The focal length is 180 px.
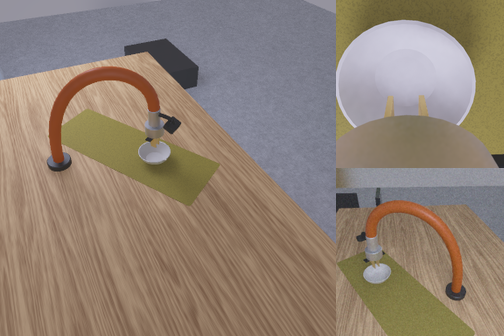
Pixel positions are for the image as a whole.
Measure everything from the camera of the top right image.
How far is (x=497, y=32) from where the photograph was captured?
184 mm

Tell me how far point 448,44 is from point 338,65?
0.313ft

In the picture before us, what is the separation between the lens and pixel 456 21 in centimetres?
17.6

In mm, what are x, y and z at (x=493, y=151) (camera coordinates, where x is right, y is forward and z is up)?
(99, 246, -91)

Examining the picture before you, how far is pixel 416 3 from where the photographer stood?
168 millimetres

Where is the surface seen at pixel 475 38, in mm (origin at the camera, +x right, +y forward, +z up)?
(56, 184, 47)

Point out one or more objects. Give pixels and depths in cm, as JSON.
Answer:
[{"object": "bowl", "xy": [404, 73], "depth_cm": 19.0}]

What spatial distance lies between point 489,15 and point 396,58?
100 millimetres

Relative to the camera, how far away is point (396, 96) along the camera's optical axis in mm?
200

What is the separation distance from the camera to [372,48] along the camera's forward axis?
0.543ft

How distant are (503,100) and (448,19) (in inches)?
4.54

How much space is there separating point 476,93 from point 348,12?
0.529 feet

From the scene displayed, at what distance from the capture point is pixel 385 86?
19.4 centimetres

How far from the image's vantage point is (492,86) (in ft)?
0.681

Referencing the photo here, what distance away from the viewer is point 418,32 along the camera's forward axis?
15.6 centimetres
